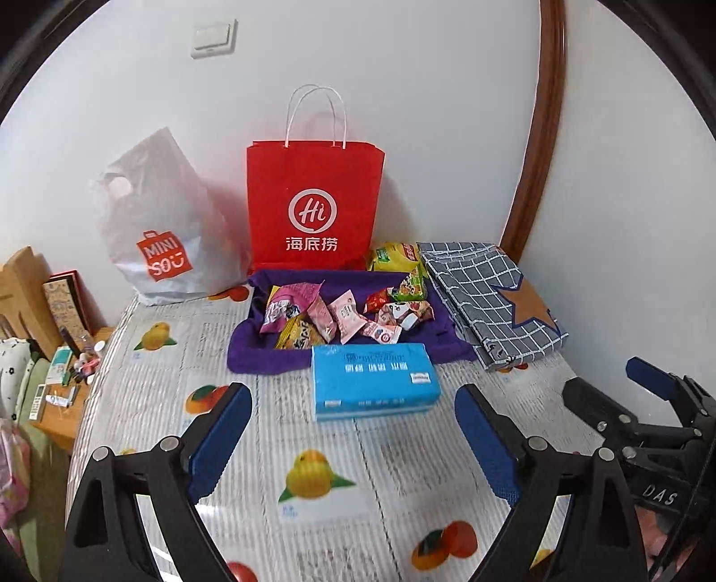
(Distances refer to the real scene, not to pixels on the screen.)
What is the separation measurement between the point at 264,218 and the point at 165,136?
23.4cm

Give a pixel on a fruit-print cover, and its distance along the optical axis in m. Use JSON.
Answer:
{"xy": [313, 484], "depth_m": 0.261}

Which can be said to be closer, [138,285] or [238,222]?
[138,285]

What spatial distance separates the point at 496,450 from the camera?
2.91 inches

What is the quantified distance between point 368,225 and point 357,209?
4.0 cm

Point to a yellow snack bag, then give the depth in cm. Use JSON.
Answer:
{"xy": [394, 256], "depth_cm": 58.2}

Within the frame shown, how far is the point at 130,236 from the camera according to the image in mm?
341

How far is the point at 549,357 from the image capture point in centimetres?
46.1

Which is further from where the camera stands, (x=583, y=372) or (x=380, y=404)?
(x=583, y=372)

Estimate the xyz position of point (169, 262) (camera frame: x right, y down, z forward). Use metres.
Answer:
(-0.320, -0.086, 0.397)

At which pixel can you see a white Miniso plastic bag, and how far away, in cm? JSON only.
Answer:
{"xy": [157, 233], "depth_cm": 35.1}

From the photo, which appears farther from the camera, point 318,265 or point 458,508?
point 318,265

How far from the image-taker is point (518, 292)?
55.5 centimetres

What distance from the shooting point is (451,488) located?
26.4 cm

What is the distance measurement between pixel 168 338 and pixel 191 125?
0.413 meters

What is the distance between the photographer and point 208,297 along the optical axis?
48.3cm

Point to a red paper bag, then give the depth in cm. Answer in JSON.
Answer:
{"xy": [313, 202], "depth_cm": 44.2}

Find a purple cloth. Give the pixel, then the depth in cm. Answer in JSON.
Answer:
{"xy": [251, 354], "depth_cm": 35.5}

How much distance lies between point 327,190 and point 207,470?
0.444 m

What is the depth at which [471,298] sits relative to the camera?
0.521 meters

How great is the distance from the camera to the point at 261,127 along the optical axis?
42.8 centimetres

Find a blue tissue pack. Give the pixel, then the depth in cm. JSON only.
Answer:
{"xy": [374, 381], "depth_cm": 31.6}

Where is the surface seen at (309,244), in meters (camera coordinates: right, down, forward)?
(-0.080, -0.124, 0.495)
